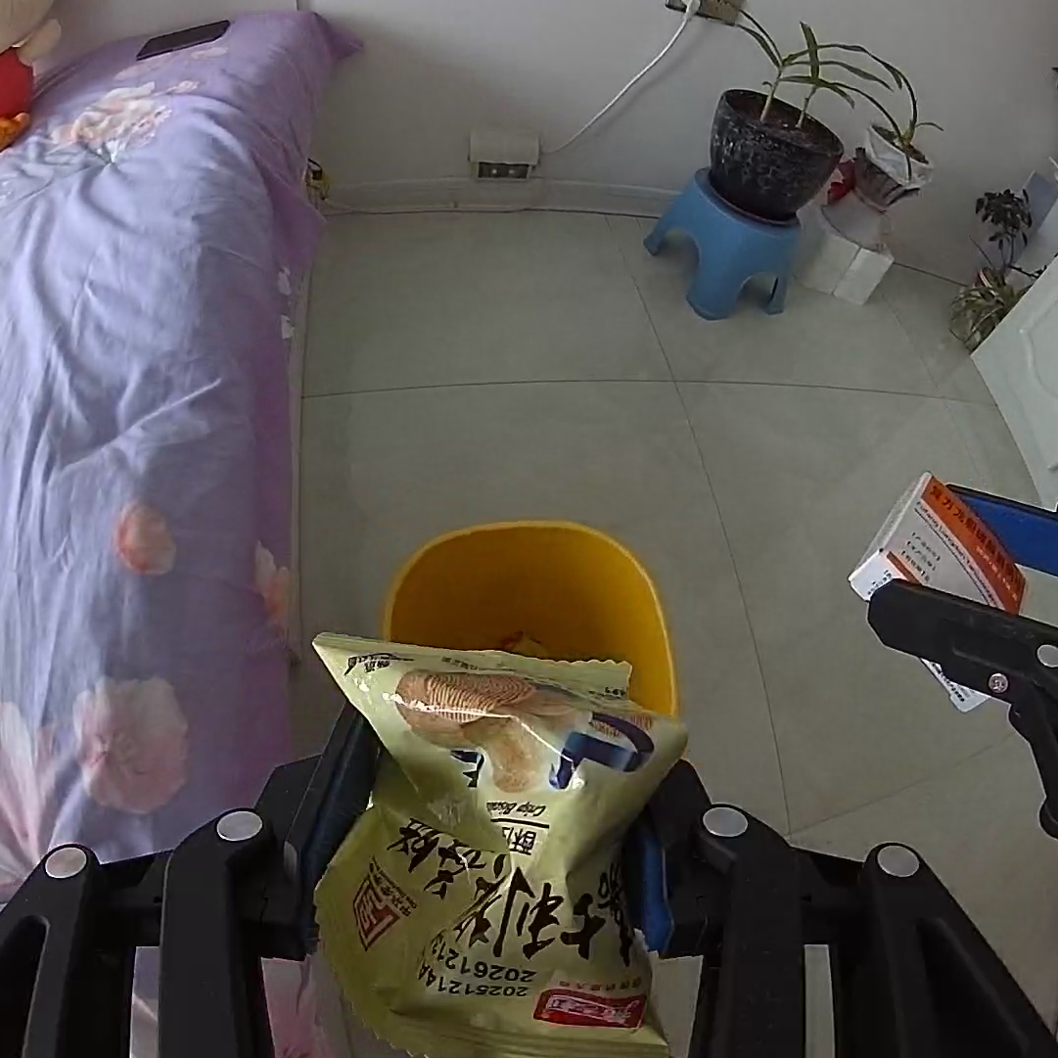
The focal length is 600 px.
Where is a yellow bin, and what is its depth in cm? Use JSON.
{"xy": [554, 589], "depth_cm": 55.3}
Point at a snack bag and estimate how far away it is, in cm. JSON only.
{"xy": [478, 938], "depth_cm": 7.3}
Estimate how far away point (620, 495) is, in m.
0.913
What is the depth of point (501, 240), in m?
1.139
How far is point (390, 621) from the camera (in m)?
0.416
